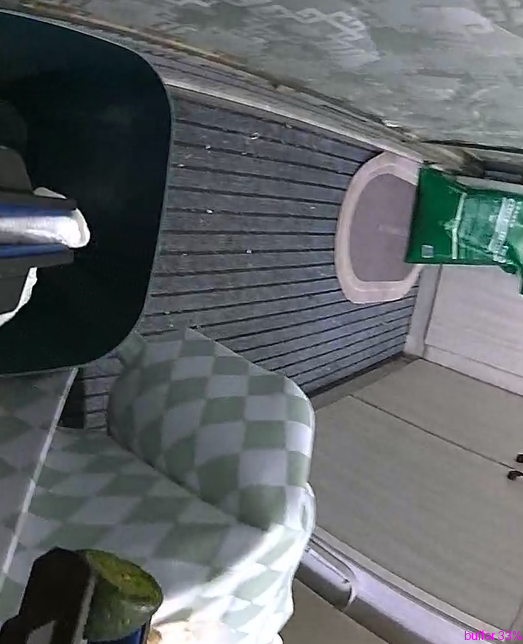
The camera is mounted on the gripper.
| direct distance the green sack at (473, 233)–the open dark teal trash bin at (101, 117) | 1081 millimeters. |
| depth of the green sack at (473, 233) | 1121 millimeters. |
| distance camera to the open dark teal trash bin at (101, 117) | 313 millimeters. |
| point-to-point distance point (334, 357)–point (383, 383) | 191 millimeters. |
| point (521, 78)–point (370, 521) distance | 636 millimeters. |
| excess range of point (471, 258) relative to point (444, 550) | 554 millimeters. |
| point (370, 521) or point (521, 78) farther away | Point (370, 521). |
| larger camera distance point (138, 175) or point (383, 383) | Point (383, 383). |
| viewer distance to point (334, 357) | 1123 millimeters. |
